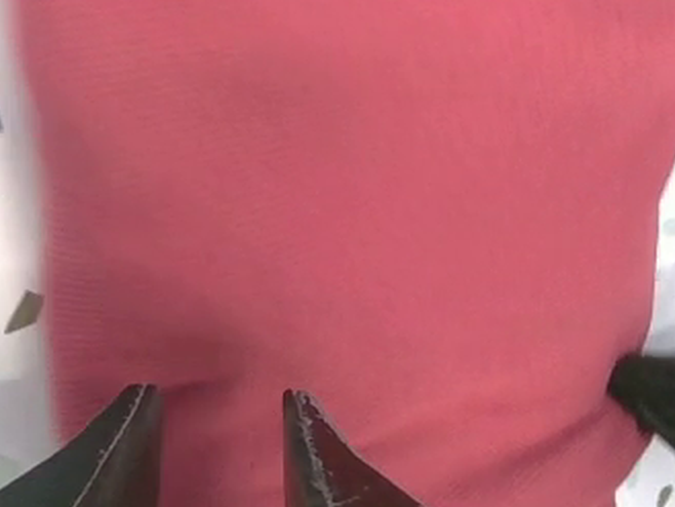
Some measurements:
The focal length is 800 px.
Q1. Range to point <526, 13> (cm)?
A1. 20.0

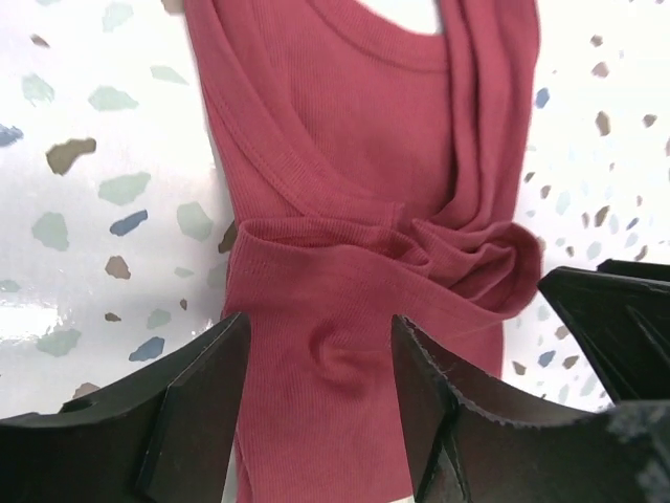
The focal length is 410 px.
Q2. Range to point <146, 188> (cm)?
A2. 17.4

